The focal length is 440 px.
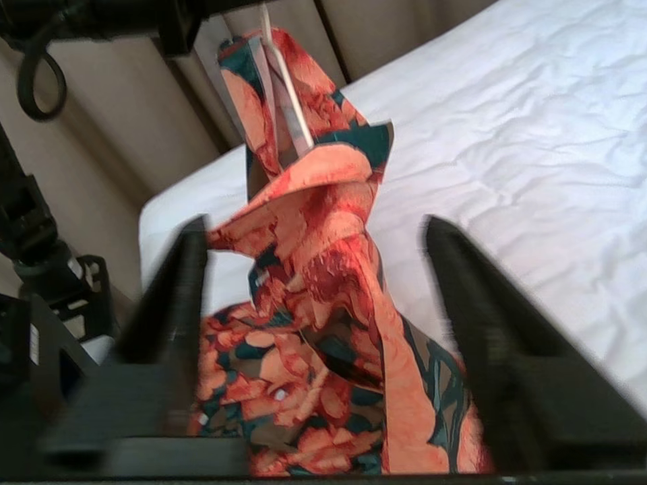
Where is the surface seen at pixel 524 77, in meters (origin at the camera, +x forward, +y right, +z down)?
(0.730, 0.323, -0.269)

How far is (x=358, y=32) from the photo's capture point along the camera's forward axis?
4.232ft

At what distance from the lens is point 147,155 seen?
1201 millimetres

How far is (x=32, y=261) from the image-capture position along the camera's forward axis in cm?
63.7

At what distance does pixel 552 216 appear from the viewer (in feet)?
1.82

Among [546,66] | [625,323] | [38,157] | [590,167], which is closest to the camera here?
[625,323]

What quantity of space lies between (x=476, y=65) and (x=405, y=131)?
19.0cm

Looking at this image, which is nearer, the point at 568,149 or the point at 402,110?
the point at 568,149

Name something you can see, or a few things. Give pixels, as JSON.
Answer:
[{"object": "shirt", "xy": [324, 269]}]

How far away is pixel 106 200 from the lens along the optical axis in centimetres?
114.9

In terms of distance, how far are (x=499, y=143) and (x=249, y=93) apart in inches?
17.65

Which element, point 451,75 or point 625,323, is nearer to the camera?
point 625,323

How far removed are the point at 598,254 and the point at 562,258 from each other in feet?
0.12

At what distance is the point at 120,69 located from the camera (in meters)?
1.07

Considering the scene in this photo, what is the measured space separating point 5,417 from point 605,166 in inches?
27.65

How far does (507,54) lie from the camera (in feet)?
2.55

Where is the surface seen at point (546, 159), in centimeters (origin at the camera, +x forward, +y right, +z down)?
(61.3, 30.0, -11.2)

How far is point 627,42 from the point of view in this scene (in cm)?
70.3
